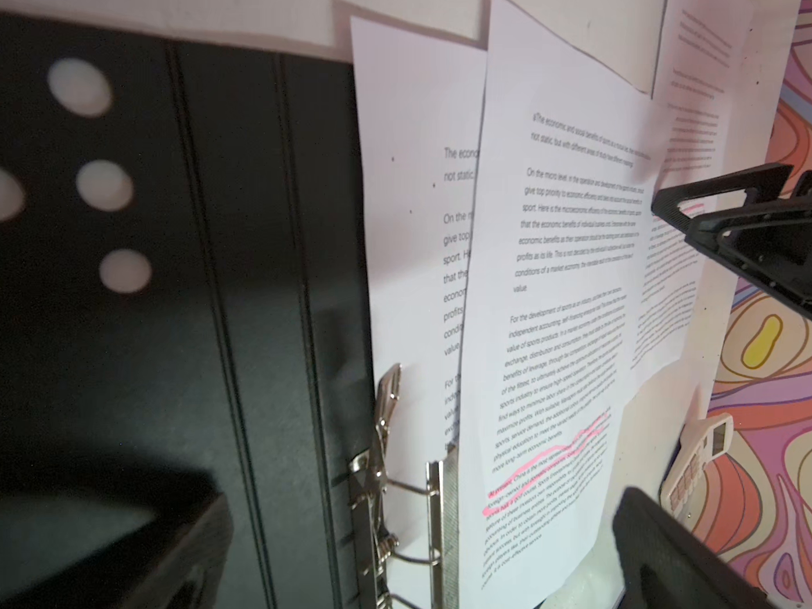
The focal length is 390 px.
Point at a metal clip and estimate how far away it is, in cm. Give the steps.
Pixel: (374, 544)
Opposite edges: (351, 507), (456, 506)
Size in the image = √((456 - 351)² + (507 - 506)²) = 105 px
Real size ≈ 3.4 cm
Distance = focal length × real size / size in the image = 390 × 3.4 / 105 = 12.6 cm
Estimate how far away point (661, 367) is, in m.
0.384
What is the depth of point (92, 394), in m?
0.075
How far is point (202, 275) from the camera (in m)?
0.084
